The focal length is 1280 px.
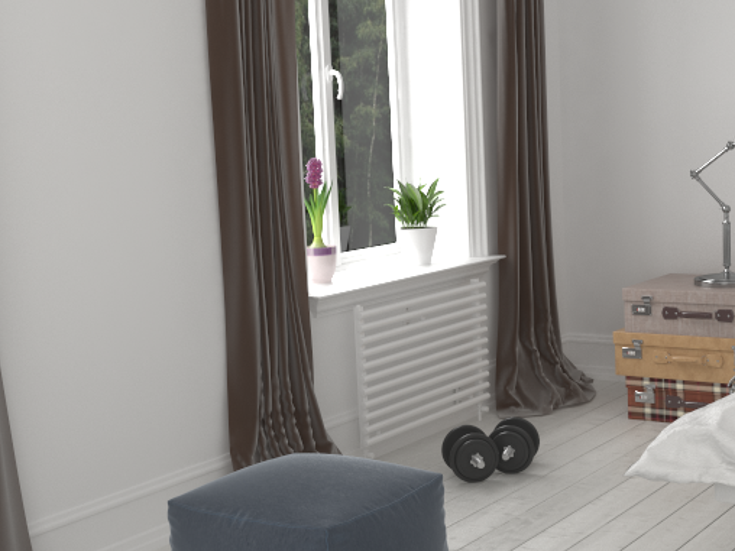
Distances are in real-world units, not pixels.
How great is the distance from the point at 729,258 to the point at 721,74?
3.02 feet

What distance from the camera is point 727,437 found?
11.0ft

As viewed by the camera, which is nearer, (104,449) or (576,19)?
(104,449)

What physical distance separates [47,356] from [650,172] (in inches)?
127

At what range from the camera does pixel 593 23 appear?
5946 millimetres

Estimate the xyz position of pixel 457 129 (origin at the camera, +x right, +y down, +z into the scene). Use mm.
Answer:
(388, -625, 5482)

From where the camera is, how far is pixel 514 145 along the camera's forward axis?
551 cm

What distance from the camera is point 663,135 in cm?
581

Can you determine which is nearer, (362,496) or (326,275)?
(362,496)

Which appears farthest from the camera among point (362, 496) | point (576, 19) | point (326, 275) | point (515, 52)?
point (576, 19)

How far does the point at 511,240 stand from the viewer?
554 cm

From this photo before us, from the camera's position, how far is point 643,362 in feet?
17.2

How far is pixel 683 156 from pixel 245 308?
8.21 ft

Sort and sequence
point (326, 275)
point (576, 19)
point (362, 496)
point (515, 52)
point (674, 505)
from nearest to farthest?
point (362, 496), point (674, 505), point (326, 275), point (515, 52), point (576, 19)

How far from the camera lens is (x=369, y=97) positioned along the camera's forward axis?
5.45m

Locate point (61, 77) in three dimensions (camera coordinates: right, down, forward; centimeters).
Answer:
(-86, -56, 365)

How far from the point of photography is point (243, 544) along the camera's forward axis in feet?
9.88

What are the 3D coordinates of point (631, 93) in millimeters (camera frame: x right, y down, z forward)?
(1219, -841, 5878)

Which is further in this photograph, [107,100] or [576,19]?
[576,19]

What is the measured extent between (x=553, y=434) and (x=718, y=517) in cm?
120

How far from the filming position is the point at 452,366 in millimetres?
5377

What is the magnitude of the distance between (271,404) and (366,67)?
176 centimetres

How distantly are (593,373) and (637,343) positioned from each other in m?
0.93
